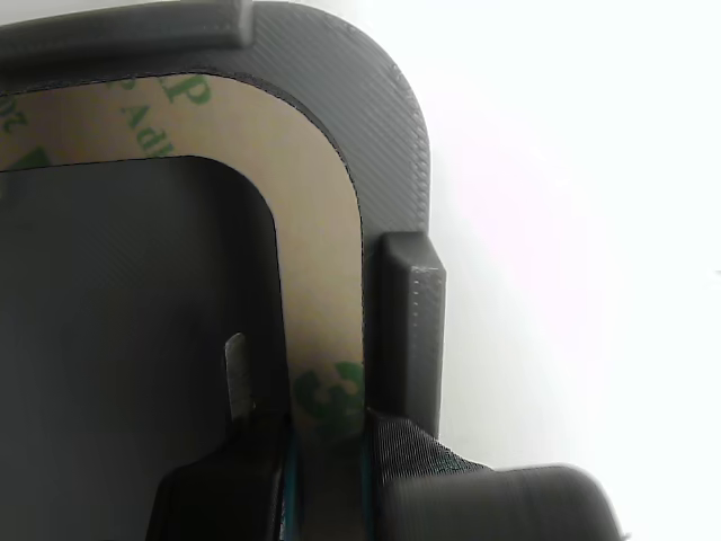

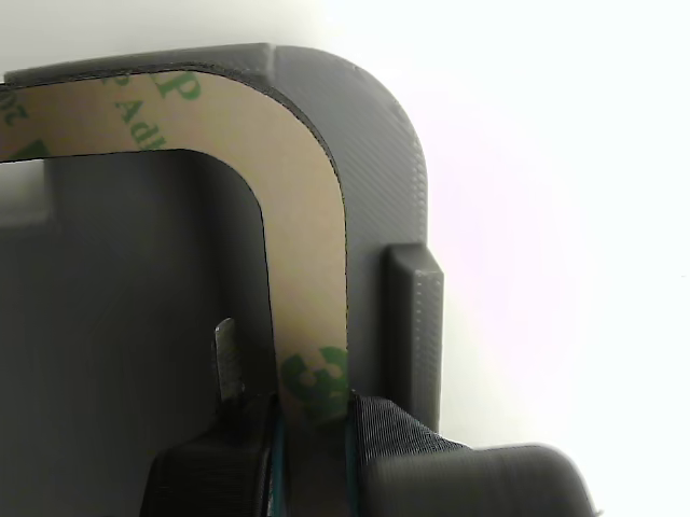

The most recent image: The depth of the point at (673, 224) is 21.8 cm.
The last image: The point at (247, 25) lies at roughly 18.8 cm from the camera.
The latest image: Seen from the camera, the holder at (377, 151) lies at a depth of 15.8 cm.
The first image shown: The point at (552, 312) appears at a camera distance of 20.7 cm.
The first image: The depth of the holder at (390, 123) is 13.9 cm.
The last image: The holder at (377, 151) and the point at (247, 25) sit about 6.1 cm from each other.
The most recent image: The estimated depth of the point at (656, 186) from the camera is 21.4 cm.
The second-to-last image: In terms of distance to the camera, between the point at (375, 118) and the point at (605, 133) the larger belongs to the point at (605, 133).
